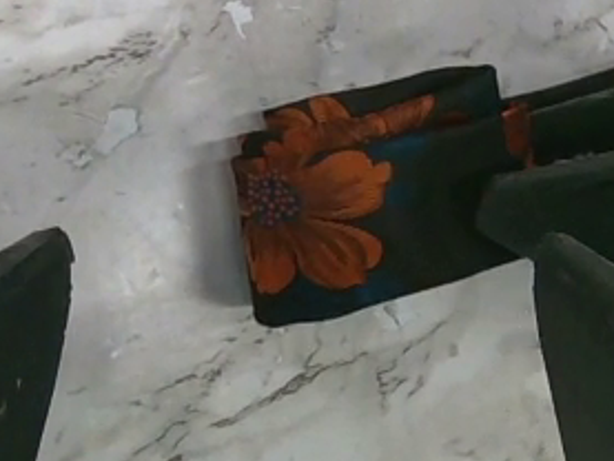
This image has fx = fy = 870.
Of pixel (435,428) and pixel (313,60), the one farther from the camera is pixel (435,428).
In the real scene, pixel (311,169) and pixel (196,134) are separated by 3.4cm, point to point.
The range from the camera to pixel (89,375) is 20.4cm.
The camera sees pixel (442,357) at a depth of 25.9cm.
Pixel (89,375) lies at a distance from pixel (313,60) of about 9.4cm.
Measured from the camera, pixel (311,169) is 19.1cm away.
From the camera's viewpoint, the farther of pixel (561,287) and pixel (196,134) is pixel (196,134).
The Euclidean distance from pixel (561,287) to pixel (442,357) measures 13.1cm.
